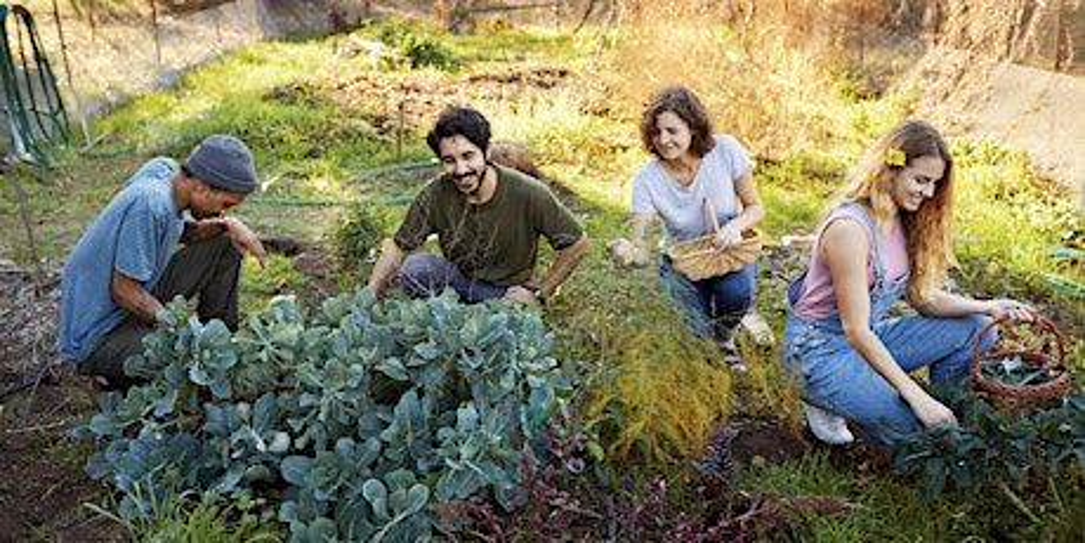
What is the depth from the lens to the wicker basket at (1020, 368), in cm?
284.0
